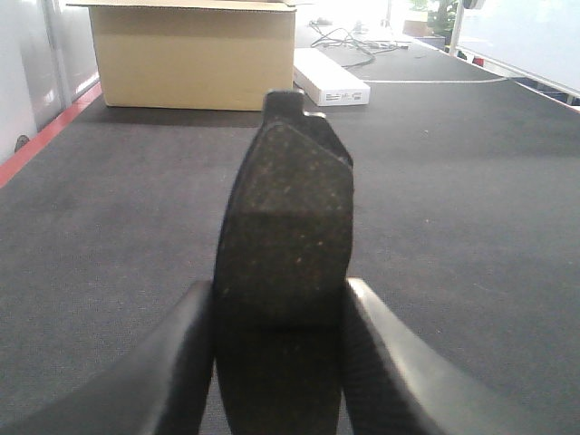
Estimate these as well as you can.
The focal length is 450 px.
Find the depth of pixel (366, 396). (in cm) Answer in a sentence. The camera is 9.7 cm from pixel (366, 396).
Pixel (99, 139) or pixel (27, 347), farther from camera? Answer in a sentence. My answer is pixel (99, 139).
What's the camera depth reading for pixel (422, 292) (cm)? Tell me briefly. Maybe 50.2 cm.
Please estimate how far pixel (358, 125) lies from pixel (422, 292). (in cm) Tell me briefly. approx 58.8 cm
